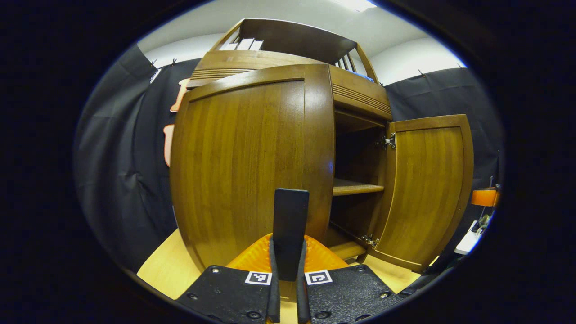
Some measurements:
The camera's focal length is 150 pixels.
**the camera and the surface at 198,114 less than 10 cm apart?**
no

**Could you check if the surface at 205,106 is closer to the camera than 10 cm?**
no

**Tell me how far into the scene the surface at 168,128 sits, measured from the camera.**
roughly 61.8 cm

**Figure out whether the surface at 211,227 or the surface at 281,60 is nearer the camera.**
the surface at 211,227

**What is the depth value of the surface at 378,204?**
roughly 37.4 cm

**What's the camera depth reading for the surface at 205,255?**
roughly 20.2 cm

**Estimate, in the real 3D scene, the distance from the surface at 205,106 to the surface at 211,227.**
roughly 22.2 cm

